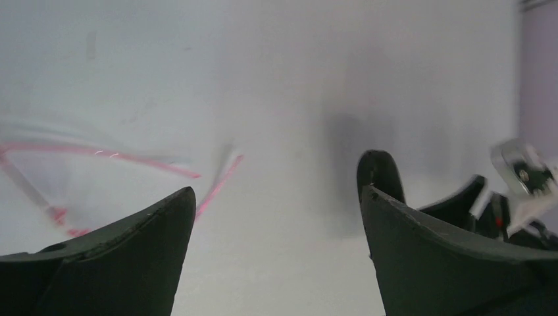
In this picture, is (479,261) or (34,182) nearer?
(479,261)

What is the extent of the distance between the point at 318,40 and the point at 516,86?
2.004ft

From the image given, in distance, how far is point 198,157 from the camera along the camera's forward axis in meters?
0.295

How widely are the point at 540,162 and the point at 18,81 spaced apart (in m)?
0.422

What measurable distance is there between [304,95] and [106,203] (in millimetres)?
250

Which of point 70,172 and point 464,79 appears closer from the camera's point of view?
point 70,172

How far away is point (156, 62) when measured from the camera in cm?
27.6

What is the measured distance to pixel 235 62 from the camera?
1.040 feet

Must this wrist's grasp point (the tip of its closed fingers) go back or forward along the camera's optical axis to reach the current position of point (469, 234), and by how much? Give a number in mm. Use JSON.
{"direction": "back", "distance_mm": 66}

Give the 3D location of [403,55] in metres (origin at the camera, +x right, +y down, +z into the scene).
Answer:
(0.205, -0.172, 0.466)

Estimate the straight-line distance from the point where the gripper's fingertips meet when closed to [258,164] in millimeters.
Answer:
183

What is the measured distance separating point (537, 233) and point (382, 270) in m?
0.252

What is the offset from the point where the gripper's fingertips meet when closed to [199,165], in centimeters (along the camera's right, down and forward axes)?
(-8.4, -1.1, 14.7)

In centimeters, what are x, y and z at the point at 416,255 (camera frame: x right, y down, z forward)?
(4.3, 3.0, 8.8)

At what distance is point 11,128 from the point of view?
0.221 metres

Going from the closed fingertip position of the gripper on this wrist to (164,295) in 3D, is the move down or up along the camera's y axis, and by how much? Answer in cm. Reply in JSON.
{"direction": "down", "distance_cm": 3.5}

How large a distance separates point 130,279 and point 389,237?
91 millimetres

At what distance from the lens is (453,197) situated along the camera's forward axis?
31.8 centimetres

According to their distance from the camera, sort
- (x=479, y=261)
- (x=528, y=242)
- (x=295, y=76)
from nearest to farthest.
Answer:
1. (x=479, y=261)
2. (x=528, y=242)
3. (x=295, y=76)

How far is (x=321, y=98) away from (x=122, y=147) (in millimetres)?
243

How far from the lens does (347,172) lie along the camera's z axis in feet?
1.315

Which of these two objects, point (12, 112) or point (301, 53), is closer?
point (12, 112)

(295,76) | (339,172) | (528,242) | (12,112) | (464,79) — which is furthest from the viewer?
(464,79)

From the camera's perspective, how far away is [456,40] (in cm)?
54.8

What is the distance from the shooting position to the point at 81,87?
245 mm

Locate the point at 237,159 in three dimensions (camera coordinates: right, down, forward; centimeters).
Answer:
(-4.8, 0.1, 31.8)

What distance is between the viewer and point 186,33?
0.290m
